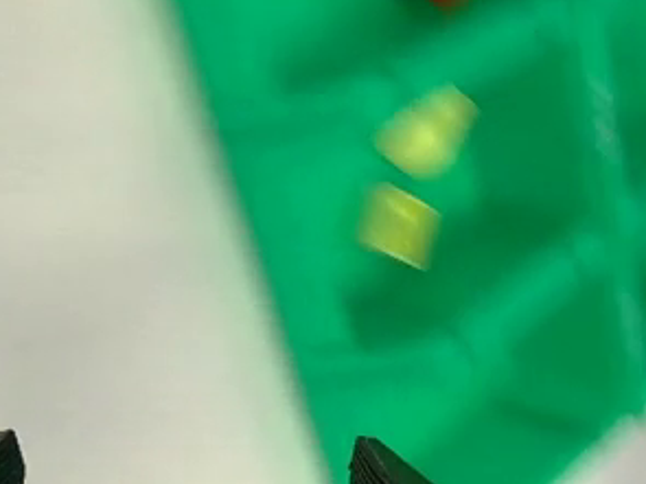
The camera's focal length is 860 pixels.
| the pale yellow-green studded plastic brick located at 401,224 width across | 3.4 cm. |
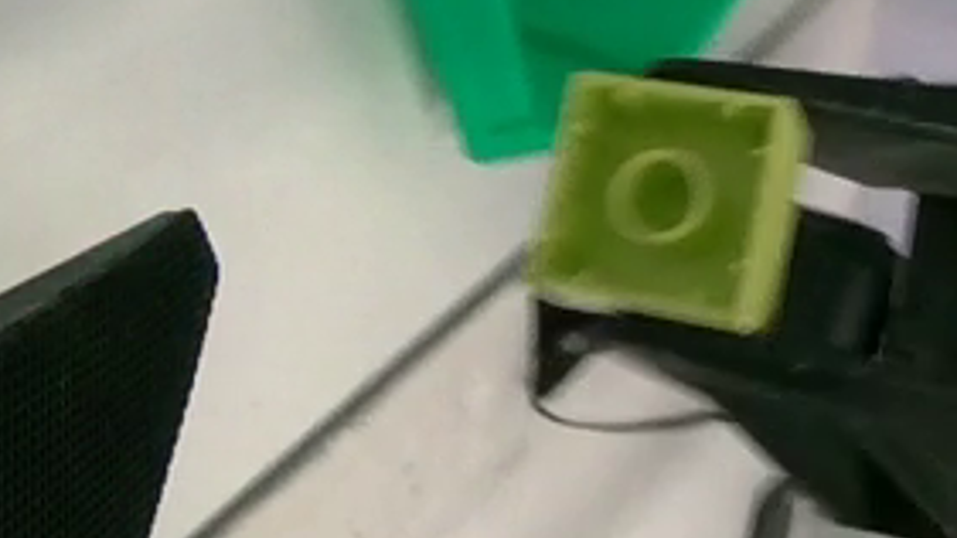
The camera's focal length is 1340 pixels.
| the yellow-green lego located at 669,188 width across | 3.3 cm. |
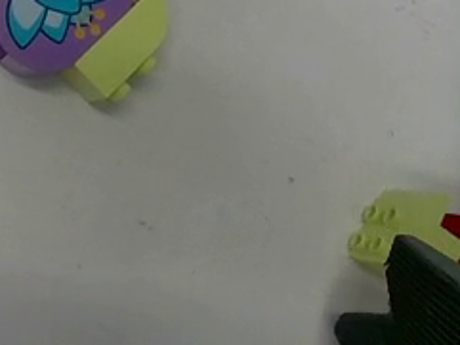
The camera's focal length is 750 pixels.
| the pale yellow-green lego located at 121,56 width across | 2.4 cm. |
